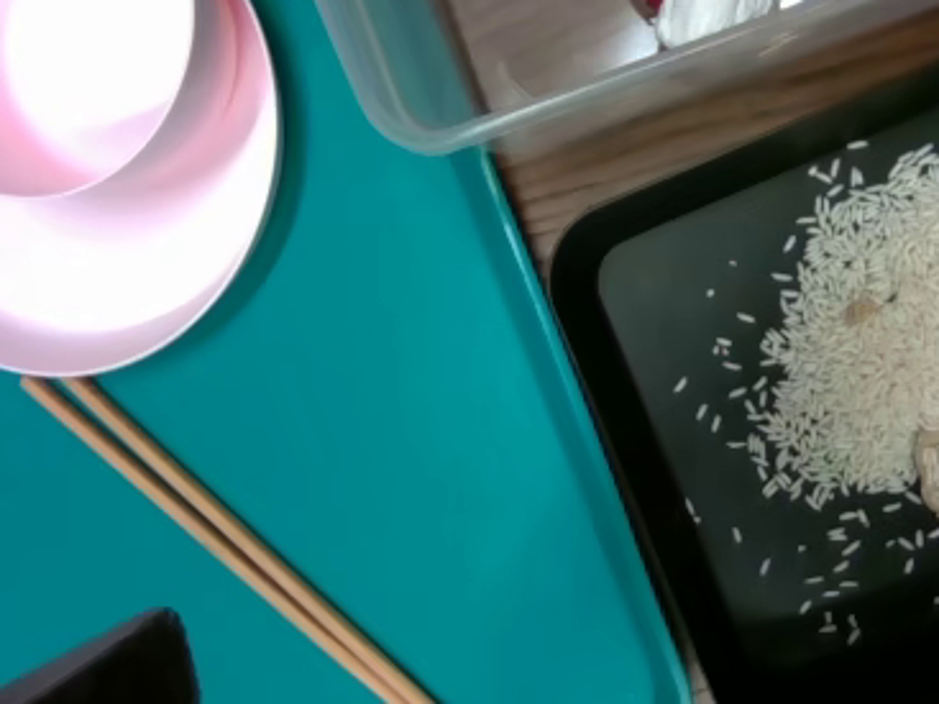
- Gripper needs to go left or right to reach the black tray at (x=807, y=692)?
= right
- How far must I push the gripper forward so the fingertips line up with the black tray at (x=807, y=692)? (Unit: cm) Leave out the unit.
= 14.7
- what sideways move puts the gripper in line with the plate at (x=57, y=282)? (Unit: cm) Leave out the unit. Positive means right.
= -21.3
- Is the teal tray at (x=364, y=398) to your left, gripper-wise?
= Yes.
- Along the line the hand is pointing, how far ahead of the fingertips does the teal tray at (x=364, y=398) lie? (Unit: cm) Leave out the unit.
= 21.2
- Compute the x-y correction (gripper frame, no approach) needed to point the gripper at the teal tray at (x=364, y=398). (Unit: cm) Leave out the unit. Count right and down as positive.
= -8.7, 7.8
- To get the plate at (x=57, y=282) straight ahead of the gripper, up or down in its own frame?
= down
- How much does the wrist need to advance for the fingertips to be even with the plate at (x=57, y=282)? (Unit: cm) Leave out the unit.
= 23.8
